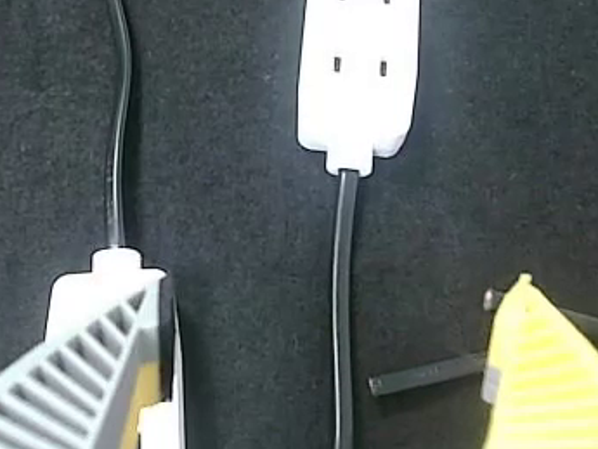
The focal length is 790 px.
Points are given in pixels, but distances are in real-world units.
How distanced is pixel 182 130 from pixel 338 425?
8.4 cm

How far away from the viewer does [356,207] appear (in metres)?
0.207

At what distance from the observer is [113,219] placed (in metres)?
0.195

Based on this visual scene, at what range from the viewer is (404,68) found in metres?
0.201

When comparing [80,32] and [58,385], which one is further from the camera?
[80,32]

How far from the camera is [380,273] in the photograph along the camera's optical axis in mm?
202

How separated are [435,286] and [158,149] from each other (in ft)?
0.259

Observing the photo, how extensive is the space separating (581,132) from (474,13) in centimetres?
4.5

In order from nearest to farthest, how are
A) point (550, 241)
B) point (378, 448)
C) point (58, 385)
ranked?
1. point (58, 385)
2. point (378, 448)
3. point (550, 241)

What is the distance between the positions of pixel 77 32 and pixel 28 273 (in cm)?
7.0

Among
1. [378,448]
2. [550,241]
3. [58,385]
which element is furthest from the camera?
[550,241]

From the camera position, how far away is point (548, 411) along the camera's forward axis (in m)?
0.115

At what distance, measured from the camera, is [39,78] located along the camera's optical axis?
0.208 metres

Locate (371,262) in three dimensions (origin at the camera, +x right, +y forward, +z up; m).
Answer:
(0.018, 0.203, -0.009)

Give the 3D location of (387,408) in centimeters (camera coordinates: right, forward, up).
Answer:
(2.0, 19.2, -4.3)

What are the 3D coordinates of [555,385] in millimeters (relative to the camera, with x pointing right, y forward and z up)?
(36, 119, -23)

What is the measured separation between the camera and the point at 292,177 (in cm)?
20.8

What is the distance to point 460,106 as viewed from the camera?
219mm

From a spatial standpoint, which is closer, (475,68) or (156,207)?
(156,207)

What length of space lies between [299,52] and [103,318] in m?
0.125

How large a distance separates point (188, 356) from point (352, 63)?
83mm

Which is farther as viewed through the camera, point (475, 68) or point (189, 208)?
point (475, 68)

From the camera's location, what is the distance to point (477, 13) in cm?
23.0
